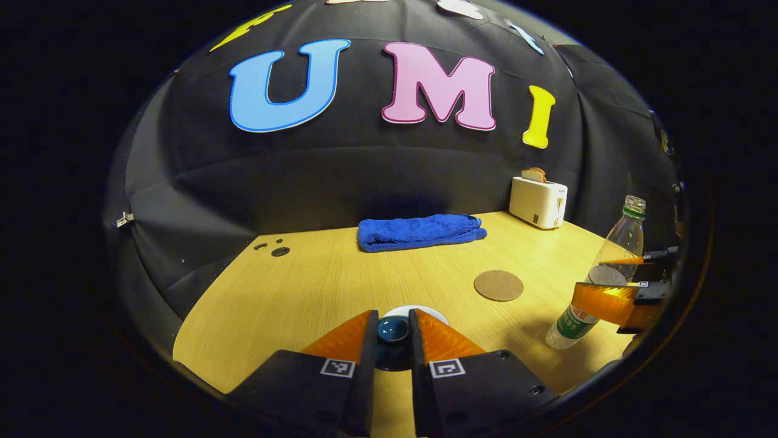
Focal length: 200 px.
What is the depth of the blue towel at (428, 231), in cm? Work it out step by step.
Actual size: about 34.1 cm
Edges: (357, 237), (480, 227)
Size in the image = sqrt((480 - 357)^2 + (237 - 227)^2) = 123 px
Distance from the camera = focal length * actual size / size in the image = 200 * 34.1 / 123 = 55.4 cm
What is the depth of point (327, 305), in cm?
29.5
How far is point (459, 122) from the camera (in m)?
0.47
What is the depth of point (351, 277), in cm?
37.5
